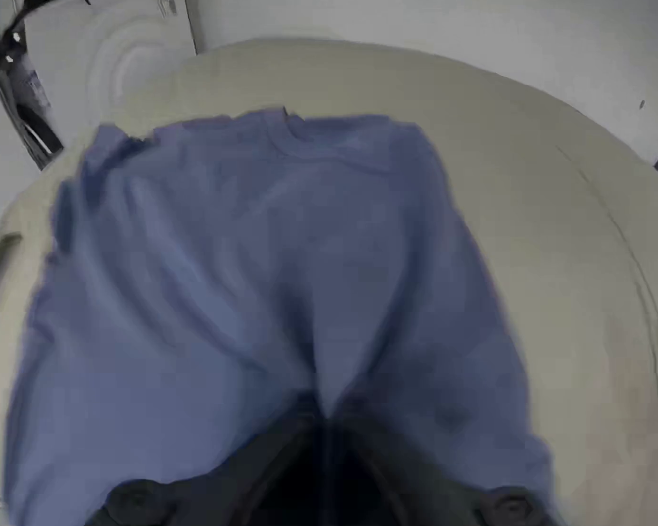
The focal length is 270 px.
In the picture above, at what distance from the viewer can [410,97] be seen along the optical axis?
29.4cm

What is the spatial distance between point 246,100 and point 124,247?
0.766ft

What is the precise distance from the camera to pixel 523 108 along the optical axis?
1.145 feet

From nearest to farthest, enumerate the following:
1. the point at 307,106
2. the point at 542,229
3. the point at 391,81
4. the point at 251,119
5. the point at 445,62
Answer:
the point at 542,229 < the point at 251,119 < the point at 307,106 < the point at 391,81 < the point at 445,62

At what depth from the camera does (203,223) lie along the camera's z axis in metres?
0.17

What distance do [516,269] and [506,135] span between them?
211 mm

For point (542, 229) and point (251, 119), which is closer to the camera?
point (542, 229)

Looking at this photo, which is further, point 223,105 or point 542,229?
point 223,105

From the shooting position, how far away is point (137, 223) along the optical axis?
6.80 inches

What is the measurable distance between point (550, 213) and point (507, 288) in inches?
4.08

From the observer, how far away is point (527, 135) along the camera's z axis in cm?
26.4

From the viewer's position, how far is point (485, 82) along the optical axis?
433mm

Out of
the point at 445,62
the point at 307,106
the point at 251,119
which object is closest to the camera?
the point at 251,119

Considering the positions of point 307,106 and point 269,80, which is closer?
point 307,106

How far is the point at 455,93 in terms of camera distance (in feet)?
1.09

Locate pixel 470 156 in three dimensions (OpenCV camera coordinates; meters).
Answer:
(0.128, -0.099, 0.213)

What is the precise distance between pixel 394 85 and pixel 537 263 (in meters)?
0.31

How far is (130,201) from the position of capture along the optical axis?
7.12 inches

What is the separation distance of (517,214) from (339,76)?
1.062 feet

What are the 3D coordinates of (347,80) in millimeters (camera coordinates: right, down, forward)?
(26, -263, 330)

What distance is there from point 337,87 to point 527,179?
254 millimetres

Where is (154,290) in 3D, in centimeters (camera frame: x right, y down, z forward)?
(-11.6, 1.6, 15.5)

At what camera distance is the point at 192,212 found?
0.18 m
